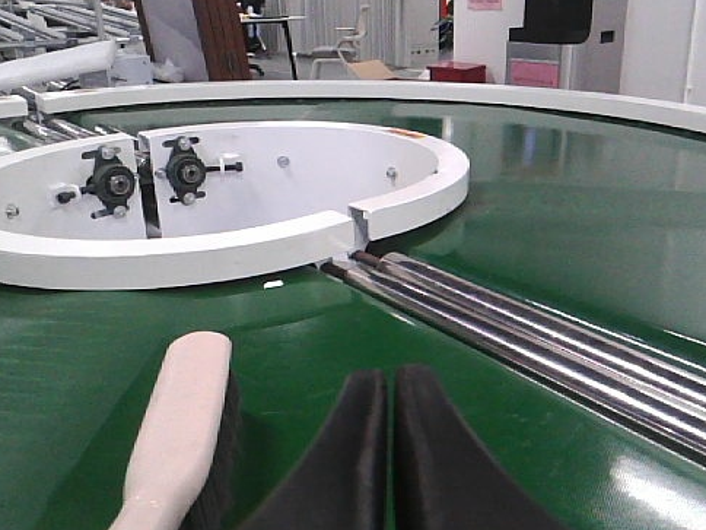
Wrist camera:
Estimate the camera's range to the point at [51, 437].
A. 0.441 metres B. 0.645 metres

A

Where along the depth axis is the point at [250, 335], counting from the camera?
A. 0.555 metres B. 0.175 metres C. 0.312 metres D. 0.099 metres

A

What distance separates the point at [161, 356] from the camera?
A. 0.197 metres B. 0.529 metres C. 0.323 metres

B

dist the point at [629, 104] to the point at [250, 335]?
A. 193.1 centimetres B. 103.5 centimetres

B

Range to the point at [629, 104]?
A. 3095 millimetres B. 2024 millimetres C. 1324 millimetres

C

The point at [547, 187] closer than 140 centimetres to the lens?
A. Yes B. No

A

